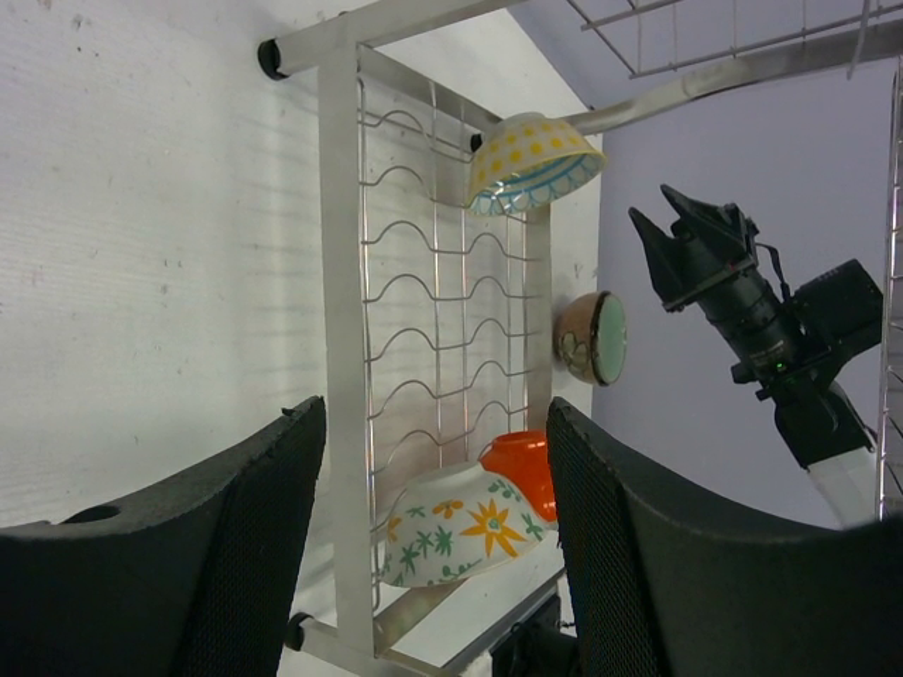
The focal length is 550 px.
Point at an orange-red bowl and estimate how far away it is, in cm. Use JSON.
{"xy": [518, 454], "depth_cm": 47.2}
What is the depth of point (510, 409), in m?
0.634
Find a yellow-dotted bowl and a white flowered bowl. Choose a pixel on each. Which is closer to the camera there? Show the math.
Yellow-dotted bowl: pixel (534, 158), depth ≈ 41.5 cm
White flowered bowl: pixel (459, 521), depth ≈ 33.9 cm
Depths: 33.9 < 41.5
Closer: white flowered bowl
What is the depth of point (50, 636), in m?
0.053
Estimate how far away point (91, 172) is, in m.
0.256
